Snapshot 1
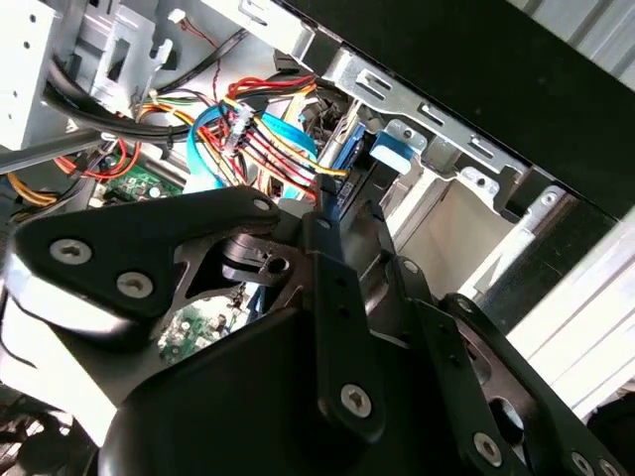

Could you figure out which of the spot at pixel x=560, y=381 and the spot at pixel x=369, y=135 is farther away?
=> spot at pixel x=560, y=381
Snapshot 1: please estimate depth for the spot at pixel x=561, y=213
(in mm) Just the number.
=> 148
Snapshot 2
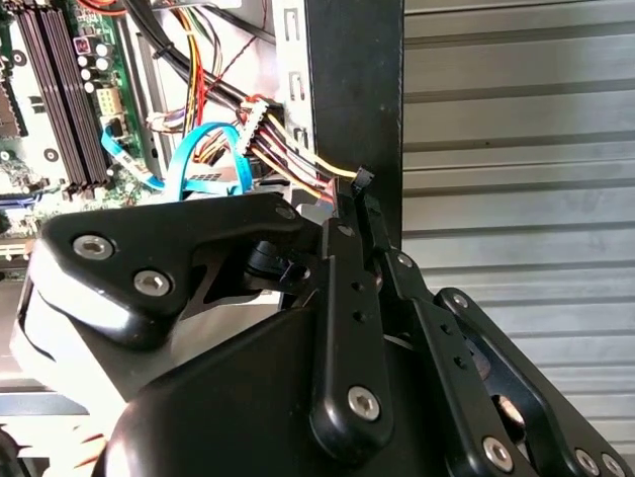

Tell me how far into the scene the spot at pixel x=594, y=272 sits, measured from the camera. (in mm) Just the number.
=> 383
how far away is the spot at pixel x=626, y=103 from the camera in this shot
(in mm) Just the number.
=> 318
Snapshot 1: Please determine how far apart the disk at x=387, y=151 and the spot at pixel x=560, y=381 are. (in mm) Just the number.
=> 364
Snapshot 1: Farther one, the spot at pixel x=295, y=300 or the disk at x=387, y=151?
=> disk at x=387, y=151
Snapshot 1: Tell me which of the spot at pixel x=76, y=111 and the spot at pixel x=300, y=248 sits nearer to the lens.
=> spot at pixel x=300, y=248
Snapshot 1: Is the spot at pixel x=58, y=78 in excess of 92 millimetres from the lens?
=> Yes.
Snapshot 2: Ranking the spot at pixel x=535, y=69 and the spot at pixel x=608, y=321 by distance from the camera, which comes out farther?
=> spot at pixel x=608, y=321
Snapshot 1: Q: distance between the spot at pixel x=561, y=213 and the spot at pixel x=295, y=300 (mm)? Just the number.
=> 113
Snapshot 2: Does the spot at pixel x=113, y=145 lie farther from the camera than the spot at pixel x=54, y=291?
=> Yes.
